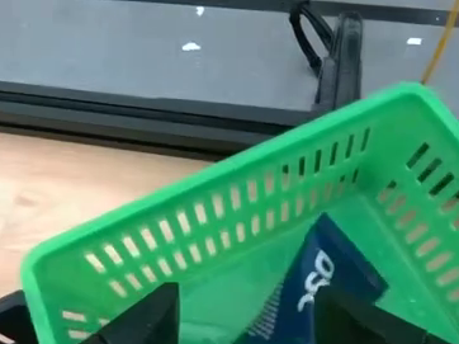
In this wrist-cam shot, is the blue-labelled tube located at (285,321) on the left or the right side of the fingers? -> right
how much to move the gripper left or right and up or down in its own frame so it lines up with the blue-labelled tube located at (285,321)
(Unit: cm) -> 1.9 right, then 2.9 down
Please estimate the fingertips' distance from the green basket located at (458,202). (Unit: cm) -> 9.7
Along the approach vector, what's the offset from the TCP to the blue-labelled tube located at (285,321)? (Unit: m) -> 0.033
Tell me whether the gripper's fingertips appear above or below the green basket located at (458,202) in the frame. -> below
